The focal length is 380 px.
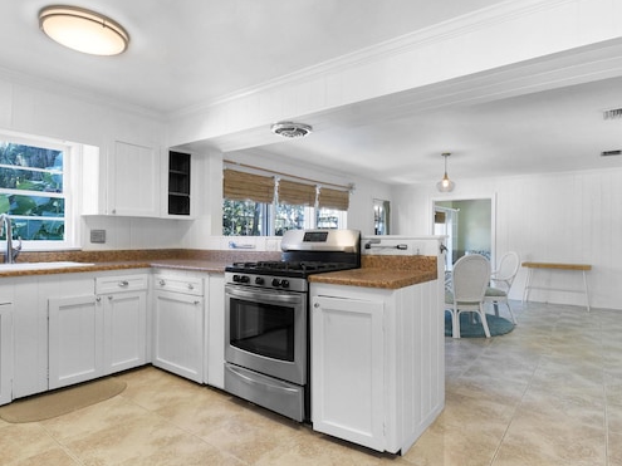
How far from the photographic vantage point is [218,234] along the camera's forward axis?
3.92 metres

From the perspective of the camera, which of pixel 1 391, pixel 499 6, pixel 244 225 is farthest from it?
pixel 244 225

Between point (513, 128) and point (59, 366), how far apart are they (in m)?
4.45

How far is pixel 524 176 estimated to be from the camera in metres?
6.33

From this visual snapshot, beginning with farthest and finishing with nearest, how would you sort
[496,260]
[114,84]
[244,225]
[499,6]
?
[496,260] → [244,225] → [114,84] → [499,6]

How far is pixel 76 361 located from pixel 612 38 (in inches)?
145

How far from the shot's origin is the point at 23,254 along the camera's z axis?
307 cm

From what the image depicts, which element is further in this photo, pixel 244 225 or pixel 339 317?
pixel 244 225

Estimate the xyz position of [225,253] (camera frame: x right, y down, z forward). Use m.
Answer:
(-0.79, 0.19, 3.65)

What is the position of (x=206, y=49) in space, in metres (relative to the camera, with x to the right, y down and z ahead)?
(-0.65, -1.15, 2.47)

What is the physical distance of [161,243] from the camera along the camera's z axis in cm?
397

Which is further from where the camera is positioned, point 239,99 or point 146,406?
point 239,99

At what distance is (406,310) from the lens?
6.23ft

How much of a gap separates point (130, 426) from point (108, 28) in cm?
222

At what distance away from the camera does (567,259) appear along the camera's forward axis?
5895 millimetres

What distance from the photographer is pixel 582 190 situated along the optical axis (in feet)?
18.9

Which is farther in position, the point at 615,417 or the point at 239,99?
the point at 239,99

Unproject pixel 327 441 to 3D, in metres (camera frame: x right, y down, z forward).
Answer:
(0.09, 1.12, 2.01)

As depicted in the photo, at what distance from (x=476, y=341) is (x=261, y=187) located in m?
3.30

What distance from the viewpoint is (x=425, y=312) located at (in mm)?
2097

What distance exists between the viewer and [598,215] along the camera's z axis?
18.5 feet

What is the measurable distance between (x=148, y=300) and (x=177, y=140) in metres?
1.49

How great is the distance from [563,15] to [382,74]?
957 mm
